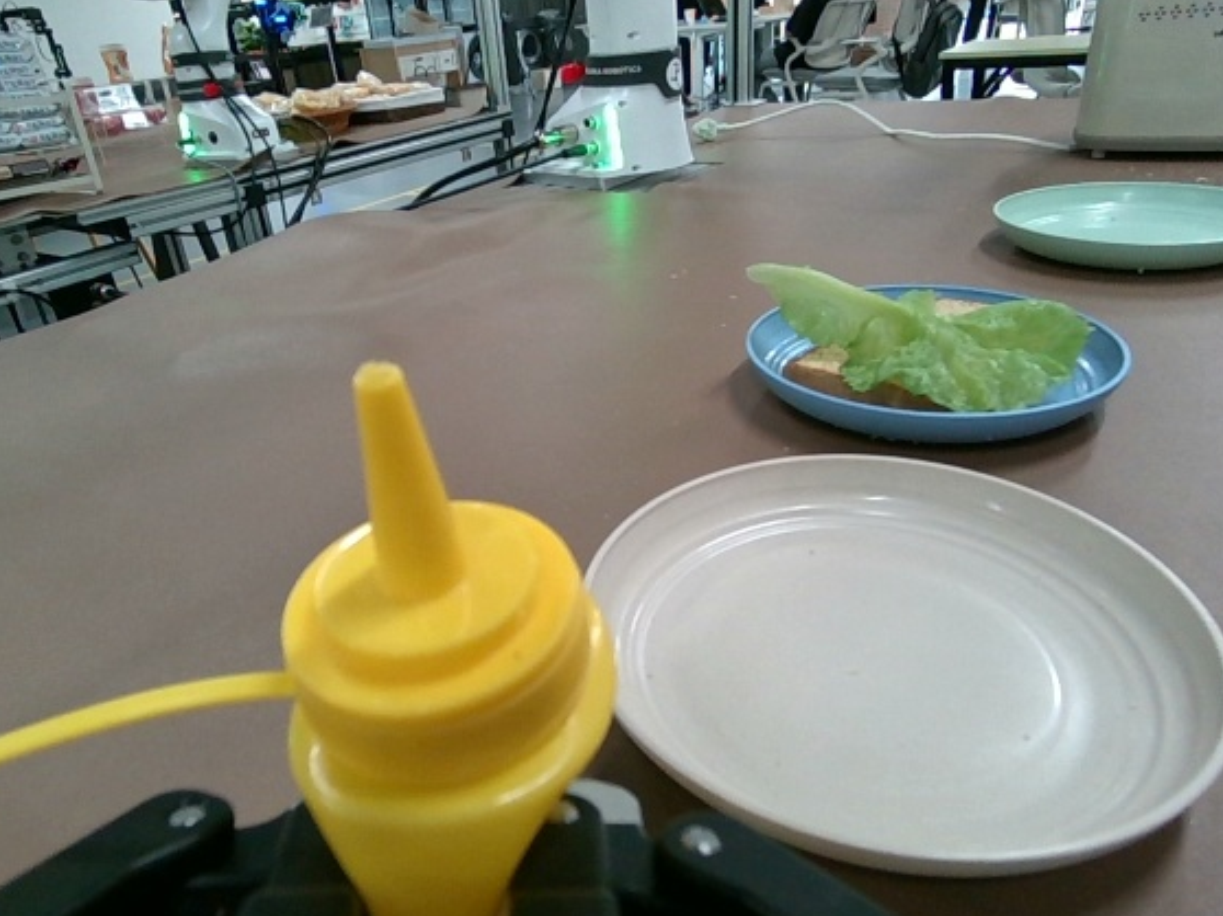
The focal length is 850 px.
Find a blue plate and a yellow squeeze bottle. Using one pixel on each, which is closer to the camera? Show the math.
Blue plate: at (772, 340), depth ~ 51.4 cm
Yellow squeeze bottle: at (446, 636), depth ~ 9.7 cm
Compare the depths: 9.7 < 51.4
Closer to the camera: yellow squeeze bottle
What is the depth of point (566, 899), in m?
0.093
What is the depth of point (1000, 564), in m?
0.316
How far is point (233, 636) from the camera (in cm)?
33.9
